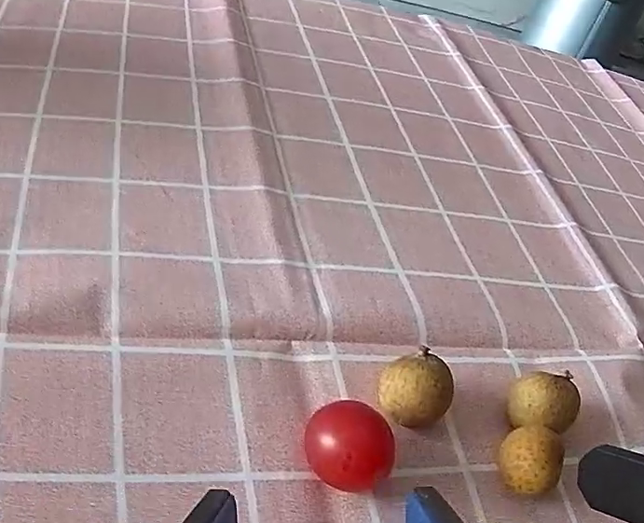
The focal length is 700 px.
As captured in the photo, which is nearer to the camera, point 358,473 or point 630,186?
point 358,473

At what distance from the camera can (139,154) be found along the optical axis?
305 mm

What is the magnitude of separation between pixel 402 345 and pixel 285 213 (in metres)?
0.08

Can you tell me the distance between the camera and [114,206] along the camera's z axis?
0.901 feet

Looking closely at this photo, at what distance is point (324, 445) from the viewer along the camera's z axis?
202 mm

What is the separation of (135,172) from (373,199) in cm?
11.2

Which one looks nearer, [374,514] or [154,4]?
[374,514]

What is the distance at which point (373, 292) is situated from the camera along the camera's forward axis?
10.95 inches

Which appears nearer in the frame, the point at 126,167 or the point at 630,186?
the point at 126,167

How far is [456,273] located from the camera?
0.30m

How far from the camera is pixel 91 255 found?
25.1 centimetres

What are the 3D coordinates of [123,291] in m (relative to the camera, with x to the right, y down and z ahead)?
(-0.071, 0.010, 0.242)

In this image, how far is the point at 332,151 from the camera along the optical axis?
1.152ft

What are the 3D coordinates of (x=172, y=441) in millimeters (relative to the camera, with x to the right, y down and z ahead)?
(-46, 55, 206)

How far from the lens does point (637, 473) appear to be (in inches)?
6.17

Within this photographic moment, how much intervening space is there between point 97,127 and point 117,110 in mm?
19

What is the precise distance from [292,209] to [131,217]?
7.1 cm
